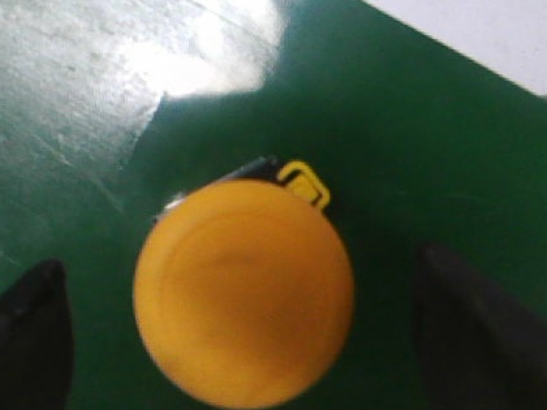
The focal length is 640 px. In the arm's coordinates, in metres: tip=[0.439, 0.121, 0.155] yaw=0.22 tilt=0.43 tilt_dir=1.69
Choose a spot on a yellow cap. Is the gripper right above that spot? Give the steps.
Yellow cap: at (245, 280)
Spot straight below the gripper: (250, 304)
Offset right in the image ≈ -0.001 m
Offset up in the image ≈ 0.005 m
Image right, in the arm's axes = (cos(yaw), sin(yaw)) = (cos(0.22), sin(0.22)) = (0.976, 0.218)
Image up, in the arm's axes = (-sin(yaw), cos(yaw)) = (-0.218, 0.976)
Move = offset right × image right + offset up × image up = -0.001 × (0.976, 0.218) + 0.005 × (-0.218, 0.976) = (-0.002, 0.005) m
Goal = tip + move = (0.439, 0.121) + (-0.002, 0.005) = (0.437, 0.126) m
Distance to move = √((-0.002)² + 0.005²) = 0.005 m
Lined up (within 0.02 m)? 0.005 < 0.02, so yes
